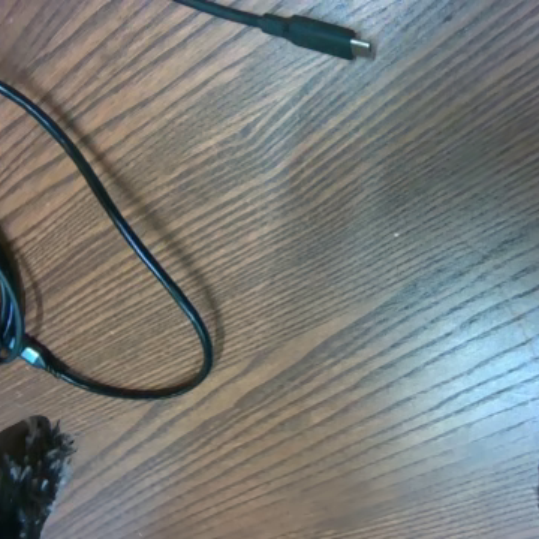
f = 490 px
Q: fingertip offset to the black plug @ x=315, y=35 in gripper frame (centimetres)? 0.2 cm to the right, 7.5 cm up, 12.1 cm forward
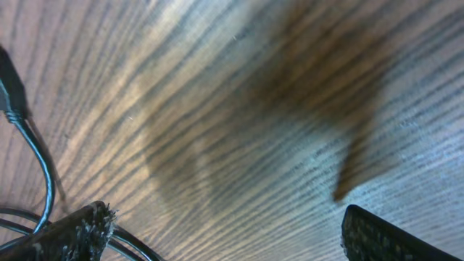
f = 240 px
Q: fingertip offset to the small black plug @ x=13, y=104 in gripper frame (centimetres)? 11.8 cm to the left, 3.1 cm up, 4.8 cm forward
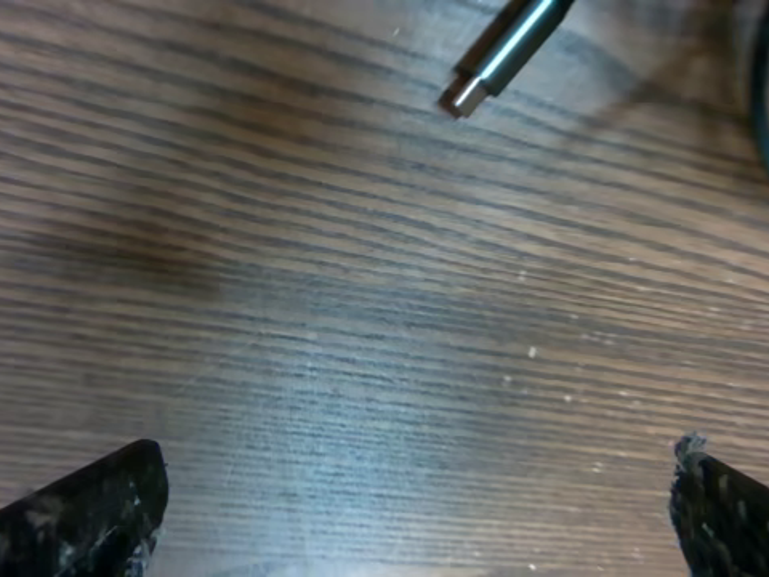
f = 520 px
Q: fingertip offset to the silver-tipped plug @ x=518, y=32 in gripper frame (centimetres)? 2.0 cm to the right, 7.3 cm up, 4.9 cm forward
